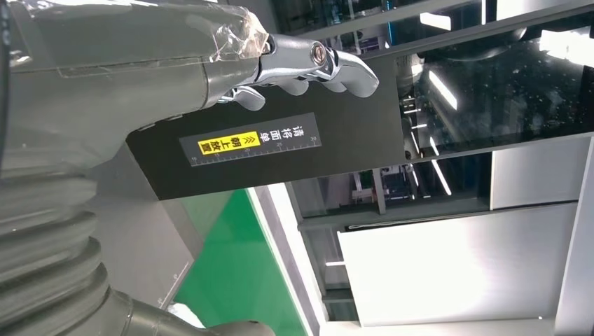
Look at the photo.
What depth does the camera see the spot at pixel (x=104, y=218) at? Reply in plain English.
The z-distance from the camera to the spot at pixel (x=104, y=218) is 39.5 centimeters.
